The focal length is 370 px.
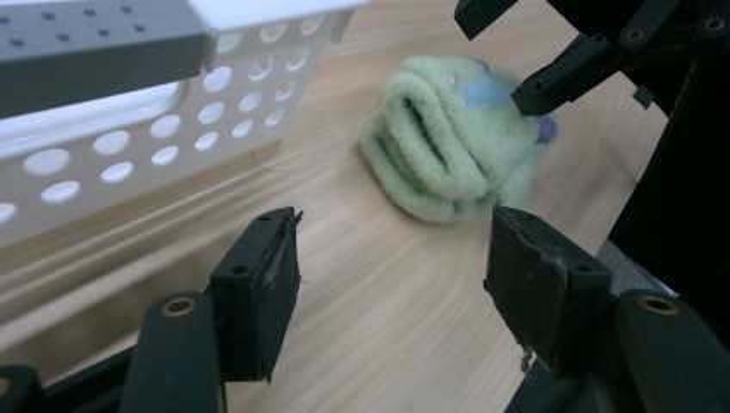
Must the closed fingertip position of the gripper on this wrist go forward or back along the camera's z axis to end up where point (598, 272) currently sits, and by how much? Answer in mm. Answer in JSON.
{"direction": "back", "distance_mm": 46}

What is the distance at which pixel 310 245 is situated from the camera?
5.99 inches

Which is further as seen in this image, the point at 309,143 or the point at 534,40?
the point at 534,40

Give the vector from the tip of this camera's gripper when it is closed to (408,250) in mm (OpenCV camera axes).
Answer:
(10, 14, 59)

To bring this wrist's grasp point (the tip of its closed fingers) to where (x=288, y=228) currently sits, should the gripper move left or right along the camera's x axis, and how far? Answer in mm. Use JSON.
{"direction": "left", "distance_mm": 29}

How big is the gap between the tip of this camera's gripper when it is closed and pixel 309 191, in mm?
64

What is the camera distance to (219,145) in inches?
5.45

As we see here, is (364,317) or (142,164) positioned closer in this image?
(142,164)

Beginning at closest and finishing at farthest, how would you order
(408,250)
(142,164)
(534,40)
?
(142,164) < (408,250) < (534,40)

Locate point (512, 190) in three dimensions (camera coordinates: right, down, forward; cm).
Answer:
(7.0, -0.7, 17.5)

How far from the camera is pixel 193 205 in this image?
0.14 meters

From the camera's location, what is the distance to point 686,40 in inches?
5.33

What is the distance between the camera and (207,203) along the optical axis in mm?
143

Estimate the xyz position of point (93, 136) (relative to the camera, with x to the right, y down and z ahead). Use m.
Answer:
(-0.069, -0.018, 0.094)

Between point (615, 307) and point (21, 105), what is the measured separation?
0.11 meters

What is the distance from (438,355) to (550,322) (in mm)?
87

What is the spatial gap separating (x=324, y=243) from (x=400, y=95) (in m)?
0.07

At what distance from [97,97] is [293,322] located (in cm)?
9.2

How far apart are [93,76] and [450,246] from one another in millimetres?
154

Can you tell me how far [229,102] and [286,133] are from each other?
5.7 centimetres

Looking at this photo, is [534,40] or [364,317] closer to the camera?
[364,317]

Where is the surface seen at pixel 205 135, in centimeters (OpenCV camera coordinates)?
(-5.4, -2.4, 12.8)

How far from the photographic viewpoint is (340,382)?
0.13 m

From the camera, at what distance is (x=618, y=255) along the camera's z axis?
116.9 cm

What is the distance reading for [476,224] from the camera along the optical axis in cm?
19.9

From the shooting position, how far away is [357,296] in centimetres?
14.9

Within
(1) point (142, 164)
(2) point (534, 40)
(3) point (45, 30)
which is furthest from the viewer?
(2) point (534, 40)
